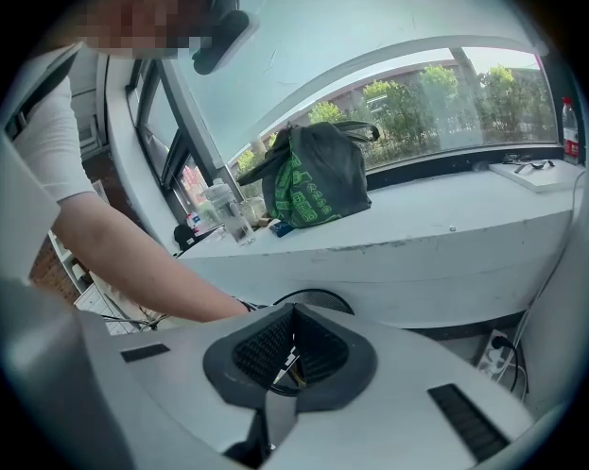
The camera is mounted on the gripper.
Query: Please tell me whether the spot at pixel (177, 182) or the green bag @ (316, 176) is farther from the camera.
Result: The spot at pixel (177, 182) is further.
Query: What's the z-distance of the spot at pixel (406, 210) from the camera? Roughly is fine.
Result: It's about 24 centimetres away.
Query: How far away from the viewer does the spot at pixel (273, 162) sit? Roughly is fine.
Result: That's 35 centimetres.
